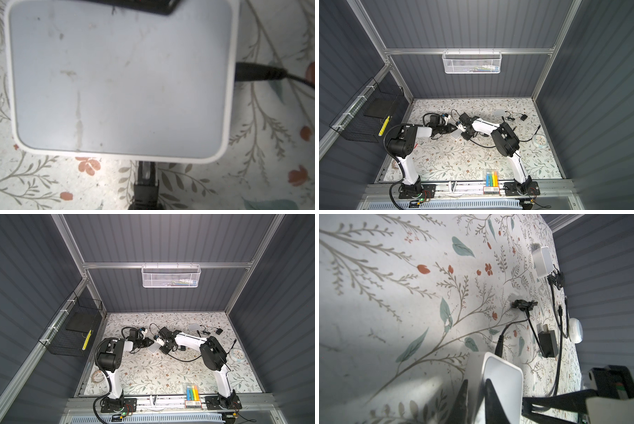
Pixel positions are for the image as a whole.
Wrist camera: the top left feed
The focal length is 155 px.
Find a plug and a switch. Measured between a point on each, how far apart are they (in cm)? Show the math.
Plug: pixel (145, 183), depth ≈ 8.1 cm
Switch: pixel (120, 80), depth ≈ 7.4 cm
Offset across the image ≈ 5.0 cm
Depth offset = 8.1 - 7.4 = 0.7 cm
Distance = √(offset across the image² + depth offset²) = √(5.0² + 0.7²) = 5.0 cm
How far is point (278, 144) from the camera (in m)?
0.09
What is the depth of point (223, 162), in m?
0.09
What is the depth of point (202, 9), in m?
0.07
